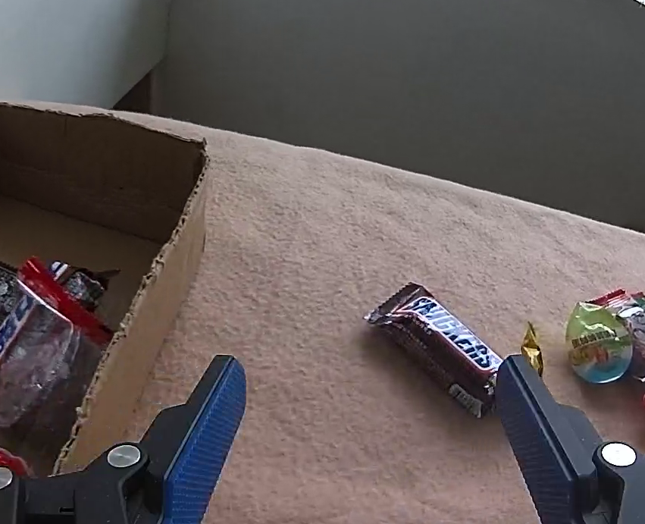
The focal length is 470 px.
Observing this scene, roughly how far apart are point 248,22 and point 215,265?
558mm

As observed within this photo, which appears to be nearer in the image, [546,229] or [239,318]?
[239,318]

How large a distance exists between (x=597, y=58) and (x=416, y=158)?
1.207 ft

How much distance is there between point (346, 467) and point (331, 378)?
4.3 cm

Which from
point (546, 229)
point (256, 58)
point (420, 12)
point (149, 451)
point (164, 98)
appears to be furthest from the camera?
point (164, 98)

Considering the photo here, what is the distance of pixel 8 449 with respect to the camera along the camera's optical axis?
11.4 centimetres

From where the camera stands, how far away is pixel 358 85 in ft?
2.321

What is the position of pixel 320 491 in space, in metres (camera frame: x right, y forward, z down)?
(-0.003, 0.164, 0.088)

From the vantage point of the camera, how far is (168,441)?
84mm

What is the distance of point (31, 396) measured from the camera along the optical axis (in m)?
0.123

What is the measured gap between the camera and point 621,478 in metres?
0.062

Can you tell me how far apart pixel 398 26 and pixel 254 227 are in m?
0.523

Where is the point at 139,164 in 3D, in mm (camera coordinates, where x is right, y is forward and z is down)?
(-91, 213, -46)

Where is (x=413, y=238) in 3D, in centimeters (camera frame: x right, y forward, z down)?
(5.6, 28.2, -1.4)

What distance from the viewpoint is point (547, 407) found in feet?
0.288

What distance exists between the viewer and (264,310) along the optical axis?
0.222 m

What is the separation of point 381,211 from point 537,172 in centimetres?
61.7

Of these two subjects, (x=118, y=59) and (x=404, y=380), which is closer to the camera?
(x=404, y=380)

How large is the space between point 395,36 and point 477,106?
0.183 metres

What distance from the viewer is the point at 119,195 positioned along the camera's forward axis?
0.225 metres

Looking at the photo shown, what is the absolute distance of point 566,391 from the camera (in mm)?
218

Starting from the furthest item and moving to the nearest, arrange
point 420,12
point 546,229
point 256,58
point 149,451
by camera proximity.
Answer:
point 256,58
point 420,12
point 546,229
point 149,451

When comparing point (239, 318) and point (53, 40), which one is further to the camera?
point (53, 40)
